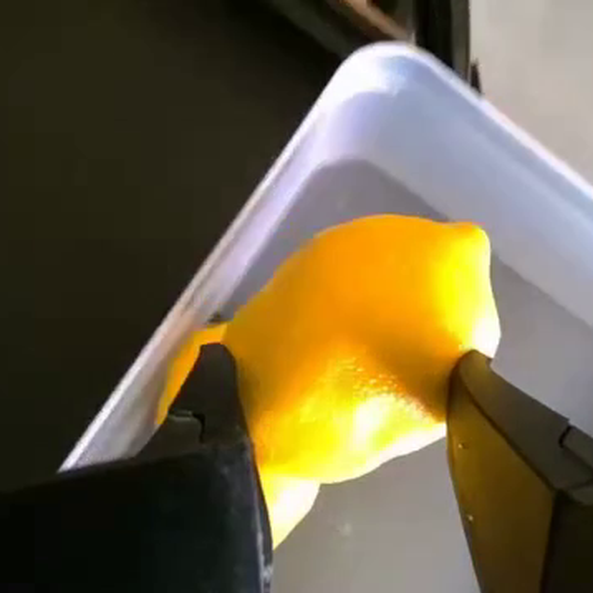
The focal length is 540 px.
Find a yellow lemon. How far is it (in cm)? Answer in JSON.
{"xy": [351, 356], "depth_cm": 9.4}
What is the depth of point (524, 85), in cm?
22.7
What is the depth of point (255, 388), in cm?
9.6
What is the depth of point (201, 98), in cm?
19.7
